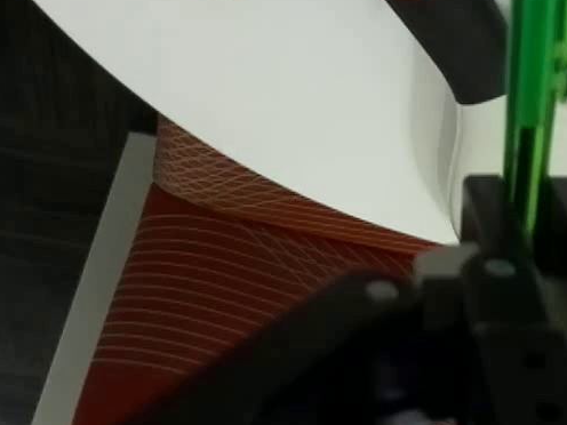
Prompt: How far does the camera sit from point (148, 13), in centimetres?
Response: 36.2 centimetres

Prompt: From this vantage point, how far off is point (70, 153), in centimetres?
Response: 162.6 centimetres

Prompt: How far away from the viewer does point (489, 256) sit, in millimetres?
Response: 130 millimetres

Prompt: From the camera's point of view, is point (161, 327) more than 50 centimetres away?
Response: Yep

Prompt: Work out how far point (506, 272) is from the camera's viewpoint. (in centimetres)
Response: 12.5 centimetres

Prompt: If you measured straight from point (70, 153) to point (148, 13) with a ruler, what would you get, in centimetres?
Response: 130.9 centimetres

